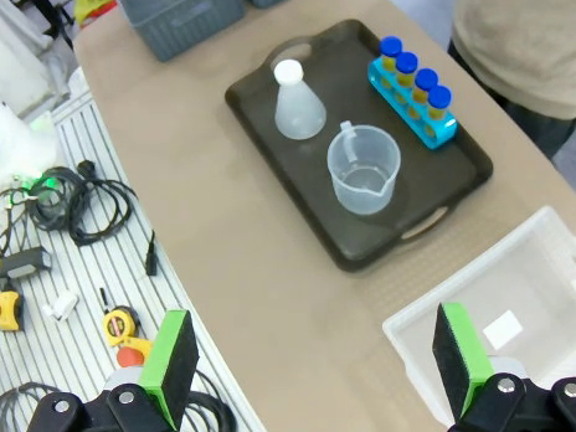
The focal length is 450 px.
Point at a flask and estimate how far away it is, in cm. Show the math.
Location: (297, 101)
Endpoints: (276, 99), (317, 98)
Size in pixels = sqrt((317 - 276)**2 + (99 - 98)**2) = 41 px
Physical size ~ 6.2 cm
Distance = focal length * physical size / size in pixels = 450 * 6.2 / 41 = 68.0 cm
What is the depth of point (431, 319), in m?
0.61
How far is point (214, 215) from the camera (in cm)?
70.8
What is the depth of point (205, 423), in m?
0.70
